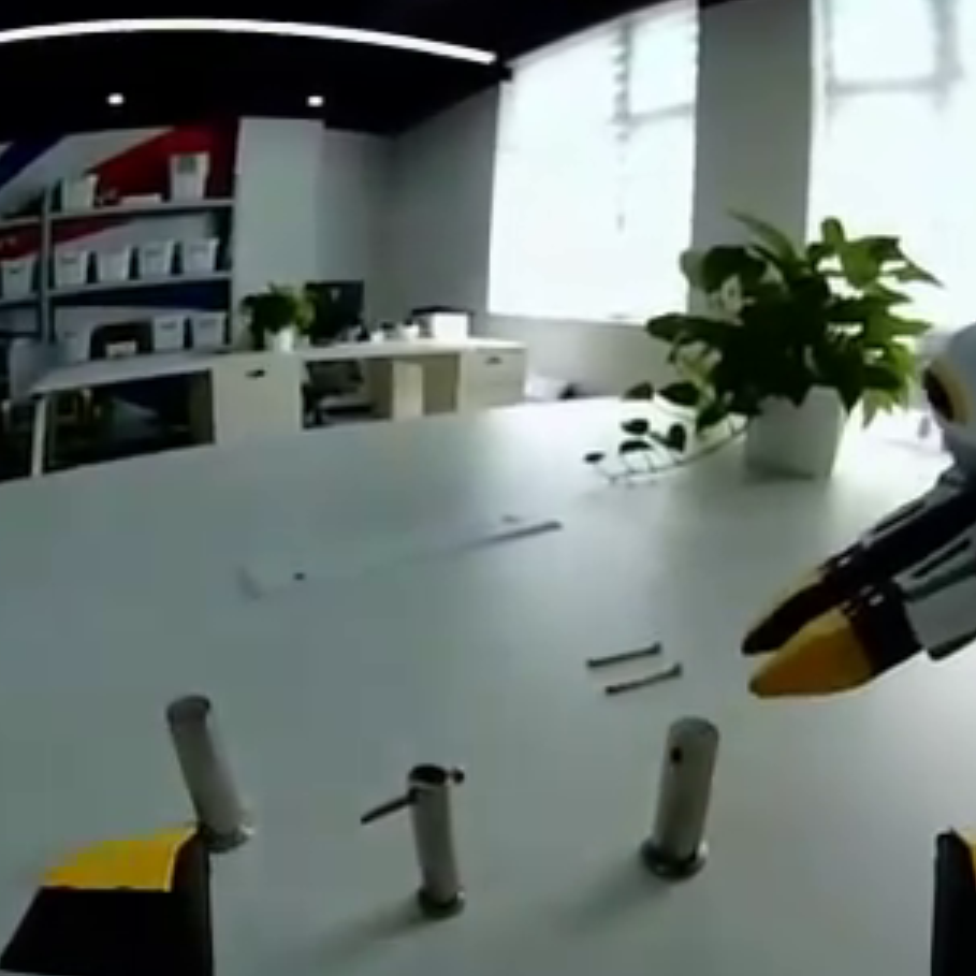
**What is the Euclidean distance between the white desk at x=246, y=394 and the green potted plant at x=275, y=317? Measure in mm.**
About 685 millimetres, straight-line.

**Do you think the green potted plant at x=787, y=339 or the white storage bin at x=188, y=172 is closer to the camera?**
The green potted plant is closer to the camera.

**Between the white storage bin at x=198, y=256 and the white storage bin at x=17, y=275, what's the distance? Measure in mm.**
Around 1500 millimetres, point to point.

